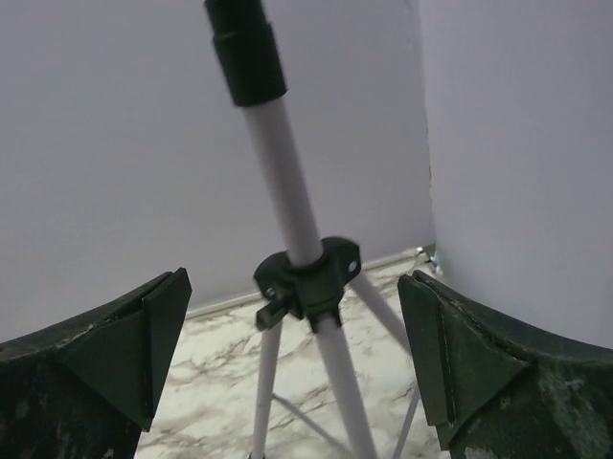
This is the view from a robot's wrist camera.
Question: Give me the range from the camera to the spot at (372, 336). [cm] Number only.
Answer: 53.8

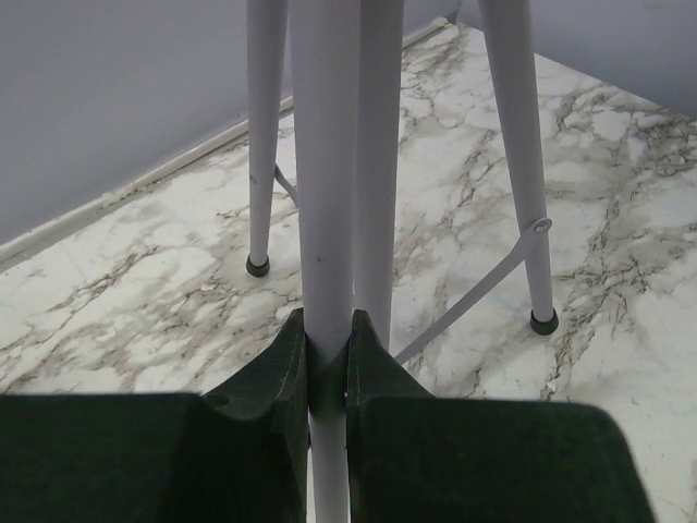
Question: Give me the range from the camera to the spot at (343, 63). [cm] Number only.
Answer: 8.3

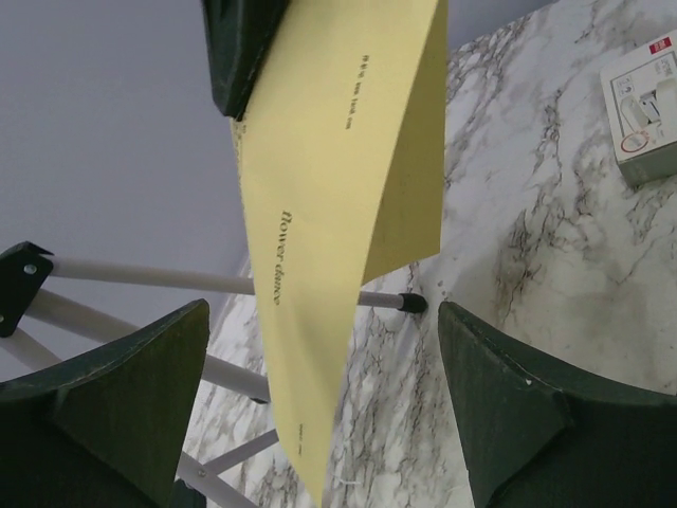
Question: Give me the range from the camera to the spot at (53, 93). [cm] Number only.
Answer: 58.9

